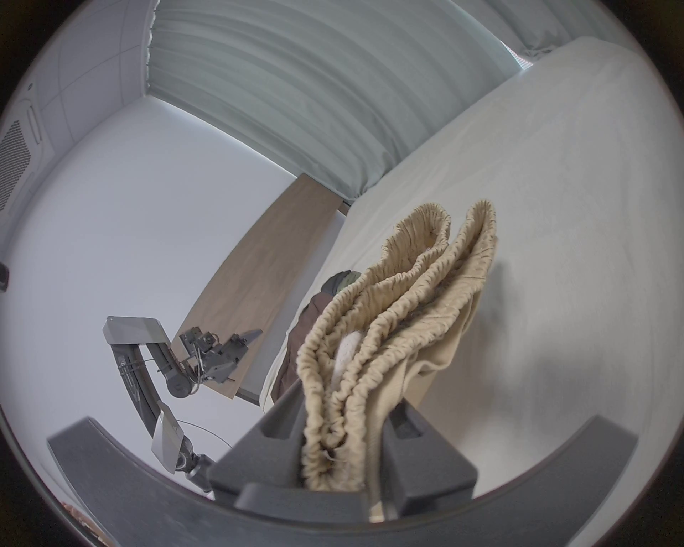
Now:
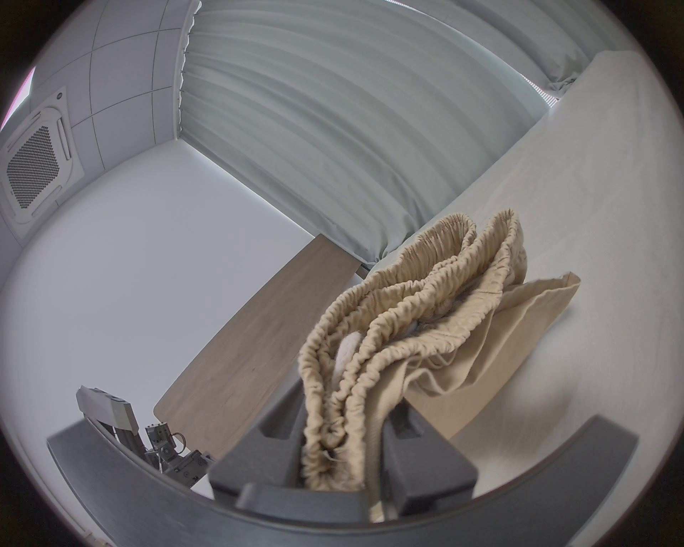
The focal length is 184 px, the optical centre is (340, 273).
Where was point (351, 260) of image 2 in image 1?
[333, 197]
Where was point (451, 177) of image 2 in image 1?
[426, 119]
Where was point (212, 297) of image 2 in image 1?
[207, 238]
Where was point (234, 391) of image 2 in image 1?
[241, 319]
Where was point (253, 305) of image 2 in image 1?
[248, 241]
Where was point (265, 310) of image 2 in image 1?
[259, 244]
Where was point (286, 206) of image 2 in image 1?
[267, 148]
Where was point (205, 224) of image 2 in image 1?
[188, 173]
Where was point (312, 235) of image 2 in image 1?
[295, 175]
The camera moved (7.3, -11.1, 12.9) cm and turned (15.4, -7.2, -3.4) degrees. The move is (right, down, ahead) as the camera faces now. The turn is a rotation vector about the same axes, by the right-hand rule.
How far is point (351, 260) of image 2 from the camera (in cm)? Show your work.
In image 1: (333, 197)
Lens distortion: small
With the camera's turn undone = (333, 197) rotated by (-15.4, 7.2, 3.4) degrees = (359, 251)
Disparity in y = 251 - 260 = -9 px, too small to triangulate
Estimated depth ≈ 135.4 cm
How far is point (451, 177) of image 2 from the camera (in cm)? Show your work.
In image 1: (426, 119)
Lens distortion: too large to triangulate
Estimated depth ≈ 76.7 cm
